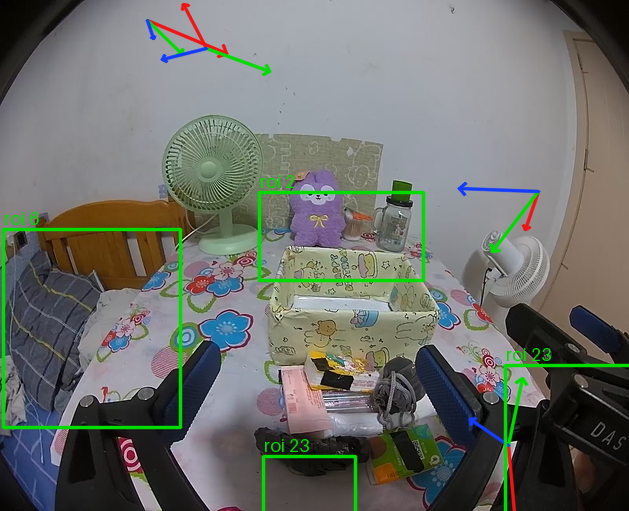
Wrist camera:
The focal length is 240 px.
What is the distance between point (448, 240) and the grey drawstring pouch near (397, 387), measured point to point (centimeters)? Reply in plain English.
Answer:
I'd say 73.8 centimeters.
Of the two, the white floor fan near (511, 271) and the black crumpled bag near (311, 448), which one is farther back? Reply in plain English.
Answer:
Probably the white floor fan.
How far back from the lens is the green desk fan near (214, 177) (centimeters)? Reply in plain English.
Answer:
Approximately 41.8 centimeters.
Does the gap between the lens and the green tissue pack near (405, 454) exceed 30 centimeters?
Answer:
Nope
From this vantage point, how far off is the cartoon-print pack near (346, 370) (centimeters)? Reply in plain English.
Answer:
It's about 23.9 centimeters away.
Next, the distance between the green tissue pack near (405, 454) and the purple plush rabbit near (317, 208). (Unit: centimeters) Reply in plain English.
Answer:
The distance is about 53.6 centimeters.
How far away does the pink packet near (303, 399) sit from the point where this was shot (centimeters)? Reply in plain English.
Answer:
That's 22.2 centimeters.
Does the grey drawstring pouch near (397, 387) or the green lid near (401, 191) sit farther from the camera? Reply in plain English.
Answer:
That's the green lid.
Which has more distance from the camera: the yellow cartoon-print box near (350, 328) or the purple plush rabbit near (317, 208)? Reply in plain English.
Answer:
Probably the purple plush rabbit.
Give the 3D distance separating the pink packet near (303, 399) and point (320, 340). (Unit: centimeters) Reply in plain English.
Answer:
6.9 centimeters
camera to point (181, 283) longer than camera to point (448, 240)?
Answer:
Nope
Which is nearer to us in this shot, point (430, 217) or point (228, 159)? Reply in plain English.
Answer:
Looks like point (228, 159).
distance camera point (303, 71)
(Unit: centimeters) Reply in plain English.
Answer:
About 48.8 centimeters from the camera.
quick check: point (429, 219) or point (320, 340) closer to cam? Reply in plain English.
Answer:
Point (320, 340).
